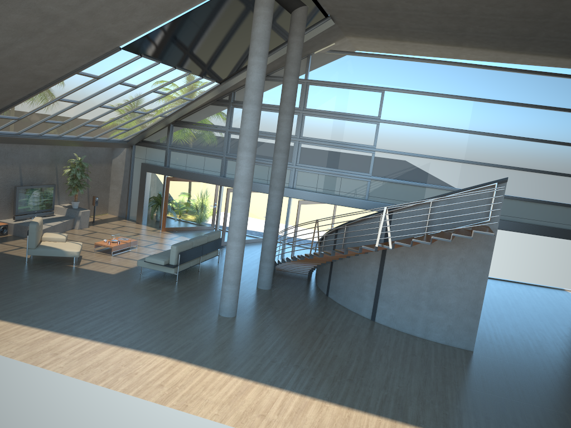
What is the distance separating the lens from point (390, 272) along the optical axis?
10955mm

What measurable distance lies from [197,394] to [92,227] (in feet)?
37.2

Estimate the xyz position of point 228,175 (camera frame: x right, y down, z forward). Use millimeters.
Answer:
(-1938, -1327, 16932)

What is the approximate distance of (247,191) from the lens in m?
9.98

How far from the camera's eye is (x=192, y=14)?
1001cm

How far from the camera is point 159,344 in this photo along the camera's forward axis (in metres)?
8.66

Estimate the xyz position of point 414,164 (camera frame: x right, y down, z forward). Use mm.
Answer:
(3981, -1522, 15252)

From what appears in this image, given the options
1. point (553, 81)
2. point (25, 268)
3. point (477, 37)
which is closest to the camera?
point (25, 268)

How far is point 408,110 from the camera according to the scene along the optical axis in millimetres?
15080

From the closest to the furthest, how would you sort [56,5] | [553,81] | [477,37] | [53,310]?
[56,5], [53,310], [477,37], [553,81]

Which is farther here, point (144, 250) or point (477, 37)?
point (144, 250)

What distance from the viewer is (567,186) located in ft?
48.5

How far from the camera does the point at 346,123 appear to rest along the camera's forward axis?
15519 mm

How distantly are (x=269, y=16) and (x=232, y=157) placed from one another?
7650mm

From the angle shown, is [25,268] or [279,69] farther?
[279,69]

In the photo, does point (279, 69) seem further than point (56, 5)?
Yes

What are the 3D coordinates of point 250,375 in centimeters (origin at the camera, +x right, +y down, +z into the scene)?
(-57, 260, 796)

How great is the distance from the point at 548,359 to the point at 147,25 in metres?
10.7

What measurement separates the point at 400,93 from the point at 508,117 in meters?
3.28

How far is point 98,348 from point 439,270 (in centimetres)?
674

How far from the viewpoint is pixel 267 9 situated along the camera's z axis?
31.0 ft

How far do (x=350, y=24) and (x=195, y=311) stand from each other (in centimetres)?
867

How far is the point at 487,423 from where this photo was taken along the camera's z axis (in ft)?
24.5
